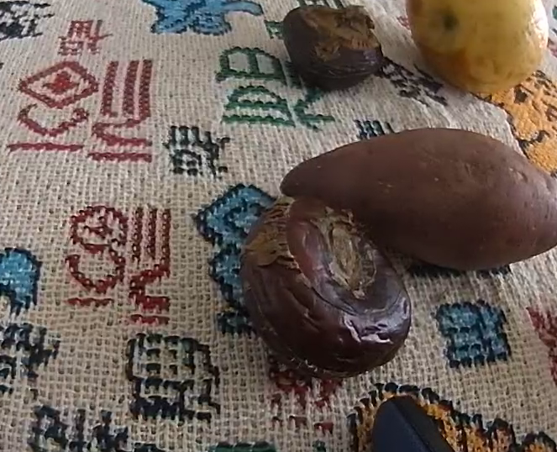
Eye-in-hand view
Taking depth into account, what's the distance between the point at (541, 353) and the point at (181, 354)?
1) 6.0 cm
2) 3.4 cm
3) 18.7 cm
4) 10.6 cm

4)

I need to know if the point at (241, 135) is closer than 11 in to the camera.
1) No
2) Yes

2)

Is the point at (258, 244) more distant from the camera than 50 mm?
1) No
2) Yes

2)

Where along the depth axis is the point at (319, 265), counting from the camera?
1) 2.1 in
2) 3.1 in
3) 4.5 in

3)

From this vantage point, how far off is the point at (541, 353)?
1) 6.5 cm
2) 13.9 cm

2)

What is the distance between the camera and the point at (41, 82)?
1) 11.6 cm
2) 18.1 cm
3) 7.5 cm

2)

